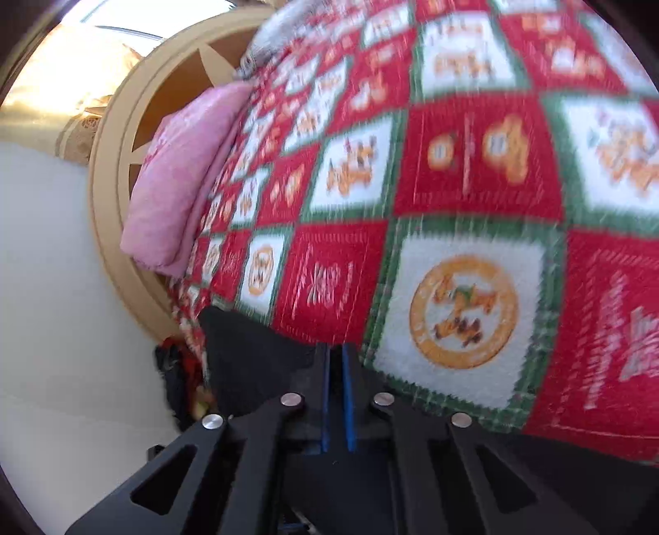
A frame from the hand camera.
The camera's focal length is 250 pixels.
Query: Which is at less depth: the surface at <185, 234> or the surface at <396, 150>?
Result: surface at <396, 150>
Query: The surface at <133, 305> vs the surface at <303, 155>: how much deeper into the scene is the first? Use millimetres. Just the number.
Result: 527
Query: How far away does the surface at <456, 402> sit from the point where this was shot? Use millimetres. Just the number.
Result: 92
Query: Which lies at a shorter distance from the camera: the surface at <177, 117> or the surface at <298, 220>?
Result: surface at <298, 220>
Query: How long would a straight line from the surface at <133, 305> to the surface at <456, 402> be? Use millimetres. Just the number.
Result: 1063
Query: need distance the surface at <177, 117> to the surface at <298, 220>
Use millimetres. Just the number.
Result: 678
